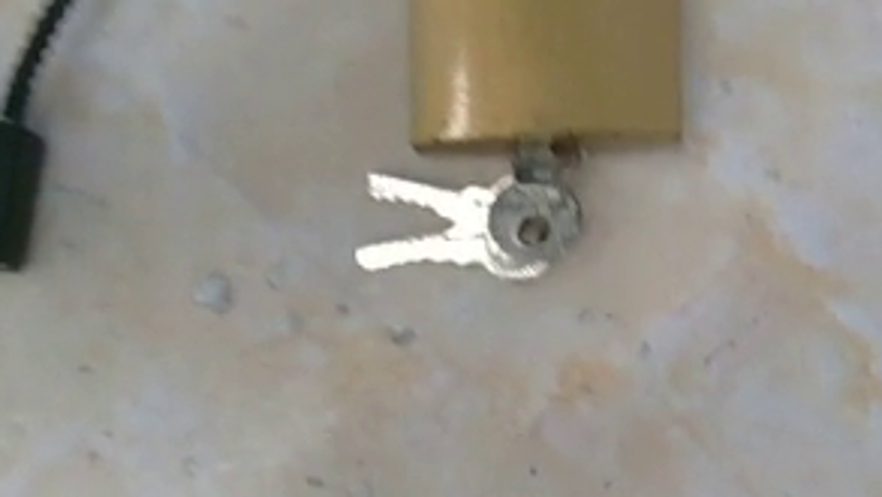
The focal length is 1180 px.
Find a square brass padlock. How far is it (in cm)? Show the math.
Position in the image: (546, 31)
Edges: (410, 39), (681, 39)
Span in pixels = 681 - 410 = 271 px
Real span ≈ 5.6 cm
Depth = focal length × real span / span in pixels = 1180 × 5.6 / 271 = 24.4 cm
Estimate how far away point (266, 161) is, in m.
0.265
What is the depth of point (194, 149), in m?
0.266
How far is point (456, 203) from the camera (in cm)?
26.1
